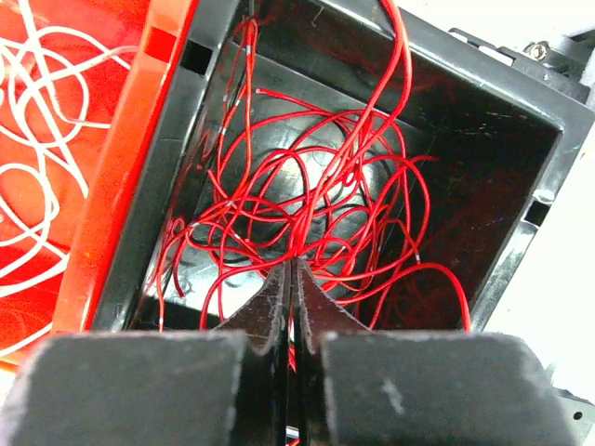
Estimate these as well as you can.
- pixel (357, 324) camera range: 87 mm
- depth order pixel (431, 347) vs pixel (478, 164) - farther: pixel (478, 164)
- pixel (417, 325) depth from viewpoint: 152 mm
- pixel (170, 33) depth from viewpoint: 93 mm
